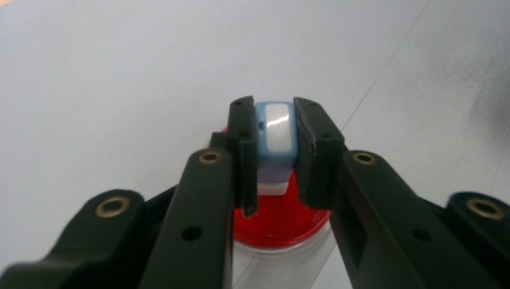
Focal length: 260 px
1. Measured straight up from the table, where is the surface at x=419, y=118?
It's 0mm up.
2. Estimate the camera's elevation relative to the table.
The camera is at 144mm.
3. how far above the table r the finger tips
The tips are 53mm up.
